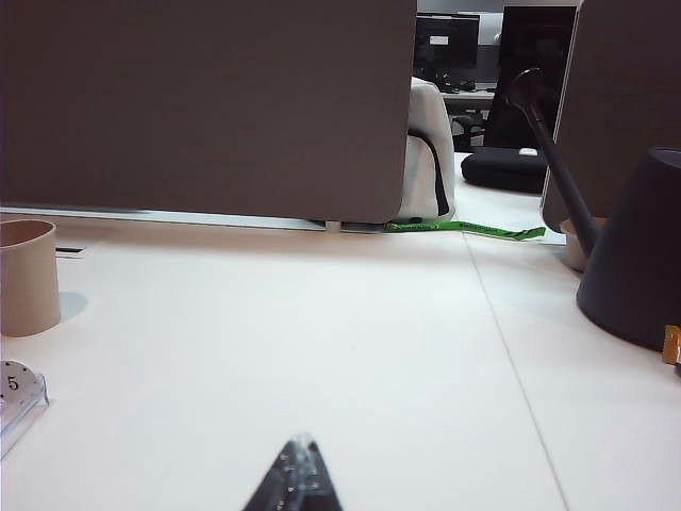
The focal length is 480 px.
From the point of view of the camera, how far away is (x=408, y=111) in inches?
25.62

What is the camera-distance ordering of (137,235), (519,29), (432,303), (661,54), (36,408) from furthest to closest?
(519,29), (137,235), (661,54), (432,303), (36,408)

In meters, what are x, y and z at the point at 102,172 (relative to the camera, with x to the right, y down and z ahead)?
(-0.362, -0.120, 0.722)

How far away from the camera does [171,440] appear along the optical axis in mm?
333

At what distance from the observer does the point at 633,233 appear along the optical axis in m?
0.456

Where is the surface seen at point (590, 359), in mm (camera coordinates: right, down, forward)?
(219, 95, 439)

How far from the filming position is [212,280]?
22.30 inches

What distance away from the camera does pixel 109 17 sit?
2.084 ft

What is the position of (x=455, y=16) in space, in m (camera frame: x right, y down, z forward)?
(0.789, -1.714, 3.511)

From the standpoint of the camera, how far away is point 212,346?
44.1cm

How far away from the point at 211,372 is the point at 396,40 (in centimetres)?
46.0

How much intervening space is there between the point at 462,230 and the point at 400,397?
0.425m

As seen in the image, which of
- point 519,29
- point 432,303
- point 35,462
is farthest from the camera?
point 519,29

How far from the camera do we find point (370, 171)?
0.687 meters

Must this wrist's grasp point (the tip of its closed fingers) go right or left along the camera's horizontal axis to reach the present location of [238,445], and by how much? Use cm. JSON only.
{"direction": "left", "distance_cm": 6.4}

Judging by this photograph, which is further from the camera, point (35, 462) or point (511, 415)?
point (511, 415)

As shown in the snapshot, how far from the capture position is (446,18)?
3510 millimetres

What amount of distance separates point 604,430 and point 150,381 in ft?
1.143

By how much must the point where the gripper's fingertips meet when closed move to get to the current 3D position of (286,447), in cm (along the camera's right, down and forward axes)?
(-3.1, 9.3, 23.0)

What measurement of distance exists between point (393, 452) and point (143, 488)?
159 millimetres

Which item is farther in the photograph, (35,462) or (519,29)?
(519,29)

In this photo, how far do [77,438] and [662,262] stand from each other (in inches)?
19.36

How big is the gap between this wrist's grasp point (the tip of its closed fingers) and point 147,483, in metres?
0.256

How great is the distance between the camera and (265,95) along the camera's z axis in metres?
0.657

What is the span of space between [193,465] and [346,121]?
0.481 m

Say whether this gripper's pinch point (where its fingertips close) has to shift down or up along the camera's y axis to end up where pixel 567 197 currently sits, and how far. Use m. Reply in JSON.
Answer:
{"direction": "up", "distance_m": 0.105}

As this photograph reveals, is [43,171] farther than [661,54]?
Yes
